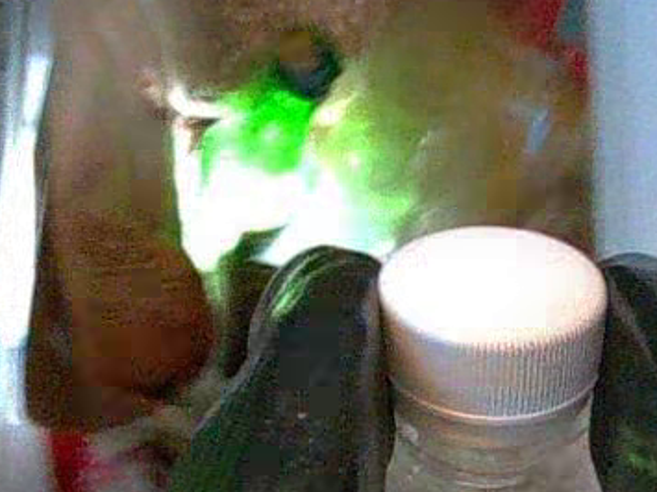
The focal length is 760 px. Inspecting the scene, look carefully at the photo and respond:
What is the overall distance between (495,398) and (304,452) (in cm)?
2.7

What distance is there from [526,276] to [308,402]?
0.107 feet

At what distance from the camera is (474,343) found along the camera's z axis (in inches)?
3.07

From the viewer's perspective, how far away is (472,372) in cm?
7.9

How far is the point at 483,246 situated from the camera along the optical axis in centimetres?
9.1

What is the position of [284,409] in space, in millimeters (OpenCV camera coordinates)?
(-4, 14, 65)

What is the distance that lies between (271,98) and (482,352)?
264mm

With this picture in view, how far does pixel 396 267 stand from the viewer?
9.0 cm

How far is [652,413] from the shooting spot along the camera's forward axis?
0.223 ft

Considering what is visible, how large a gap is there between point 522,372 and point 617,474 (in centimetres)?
1.5

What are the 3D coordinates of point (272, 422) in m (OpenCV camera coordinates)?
(-0.005, 0.015, 0.064)

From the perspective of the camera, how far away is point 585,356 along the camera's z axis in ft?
0.259

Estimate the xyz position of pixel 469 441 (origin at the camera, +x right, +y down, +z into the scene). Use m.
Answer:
(0.016, 0.022, 0.084)

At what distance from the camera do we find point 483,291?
84 mm

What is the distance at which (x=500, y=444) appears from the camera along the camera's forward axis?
0.275ft

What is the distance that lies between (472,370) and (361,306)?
0.014 meters

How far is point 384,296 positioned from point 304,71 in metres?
0.252

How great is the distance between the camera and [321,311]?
3.06 inches
